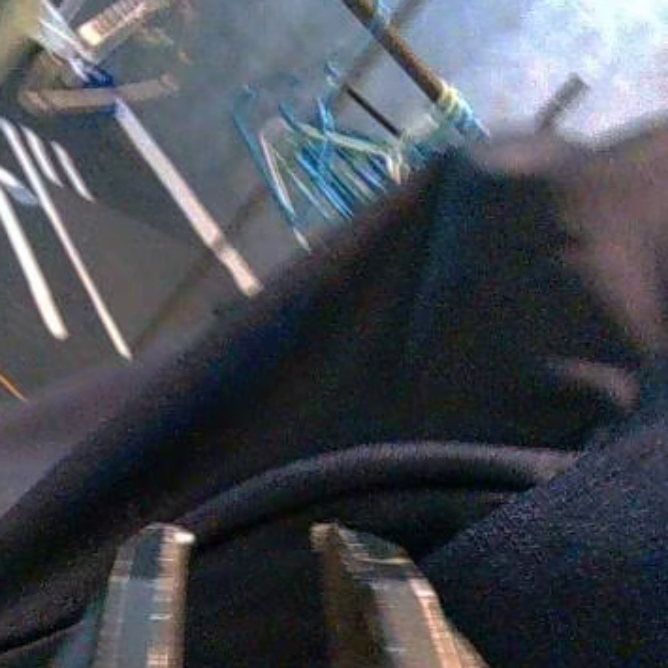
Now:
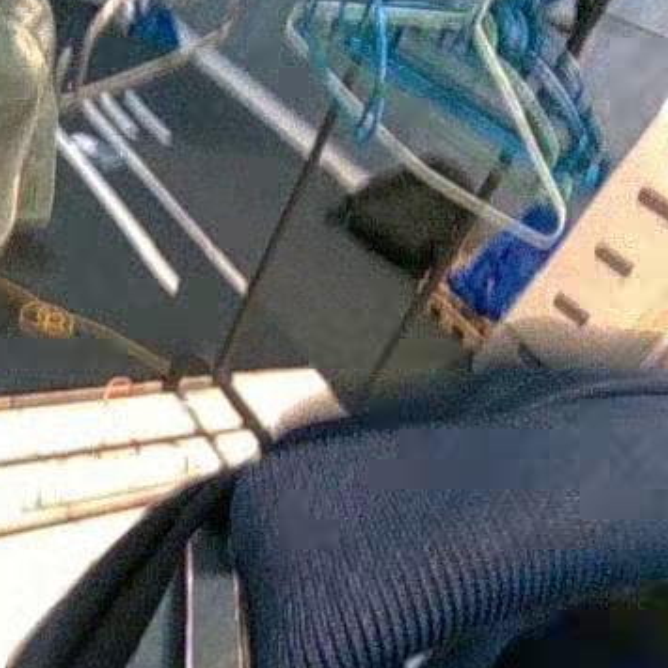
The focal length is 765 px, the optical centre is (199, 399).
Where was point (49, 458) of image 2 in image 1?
out of view
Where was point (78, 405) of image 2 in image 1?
out of view
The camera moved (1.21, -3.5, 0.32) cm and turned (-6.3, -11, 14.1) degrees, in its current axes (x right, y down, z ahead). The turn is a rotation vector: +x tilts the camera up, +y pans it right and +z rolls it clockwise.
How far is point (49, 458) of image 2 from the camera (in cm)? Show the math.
Match in image 1: out of view, so can't triangulate
Estimated depth: about 114.3 cm
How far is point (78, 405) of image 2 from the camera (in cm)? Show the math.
Match in image 1: out of view, so can't triangulate
Estimated depth: about 125.2 cm
